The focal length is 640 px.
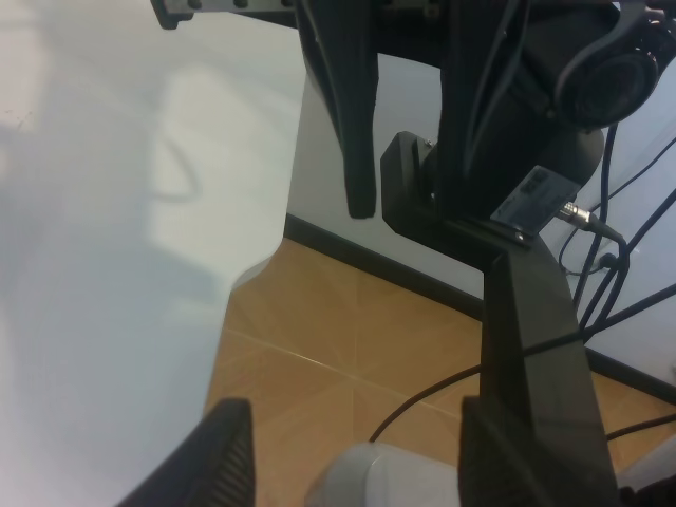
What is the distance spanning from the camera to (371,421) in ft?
5.025

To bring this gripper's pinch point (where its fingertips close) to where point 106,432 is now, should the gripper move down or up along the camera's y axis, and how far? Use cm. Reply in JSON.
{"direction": "down", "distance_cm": 4.4}

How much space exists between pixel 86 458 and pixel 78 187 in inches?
5.99

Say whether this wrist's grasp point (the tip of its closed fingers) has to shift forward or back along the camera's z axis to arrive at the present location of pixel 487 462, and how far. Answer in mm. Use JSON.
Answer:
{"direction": "back", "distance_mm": 21}

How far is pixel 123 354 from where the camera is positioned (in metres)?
0.300

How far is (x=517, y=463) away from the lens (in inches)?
3.66

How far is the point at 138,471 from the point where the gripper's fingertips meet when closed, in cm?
18.2

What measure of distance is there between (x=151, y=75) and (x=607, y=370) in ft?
7.091

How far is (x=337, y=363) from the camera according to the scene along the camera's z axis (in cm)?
158.6

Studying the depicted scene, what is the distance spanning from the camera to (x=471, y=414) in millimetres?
112

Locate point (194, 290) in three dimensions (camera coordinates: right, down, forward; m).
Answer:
(-0.081, 0.018, 0.348)

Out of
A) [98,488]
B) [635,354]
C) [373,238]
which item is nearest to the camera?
[98,488]

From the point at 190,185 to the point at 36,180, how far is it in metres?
0.092

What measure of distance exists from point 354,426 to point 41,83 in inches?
48.69

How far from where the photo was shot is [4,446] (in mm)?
248

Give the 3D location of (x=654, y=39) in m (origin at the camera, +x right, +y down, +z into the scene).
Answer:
(0.142, -0.100, 0.296)

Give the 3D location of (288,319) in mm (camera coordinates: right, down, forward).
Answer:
(-137, 154, 1589)

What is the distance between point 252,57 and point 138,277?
298mm

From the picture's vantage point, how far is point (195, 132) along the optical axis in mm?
441

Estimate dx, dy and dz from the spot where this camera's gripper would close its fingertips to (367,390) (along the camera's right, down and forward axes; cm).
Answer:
(5.4, 29.8, 146.3)

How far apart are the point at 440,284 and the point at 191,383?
174.4 cm

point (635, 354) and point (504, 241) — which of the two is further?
point (635, 354)

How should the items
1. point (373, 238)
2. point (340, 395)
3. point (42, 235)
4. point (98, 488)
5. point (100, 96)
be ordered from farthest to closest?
1. point (373, 238)
2. point (340, 395)
3. point (100, 96)
4. point (42, 235)
5. point (98, 488)

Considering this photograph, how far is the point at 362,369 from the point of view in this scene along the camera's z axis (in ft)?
5.328

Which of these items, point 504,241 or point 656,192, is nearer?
point 504,241

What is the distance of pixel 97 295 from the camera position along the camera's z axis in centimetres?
31.2
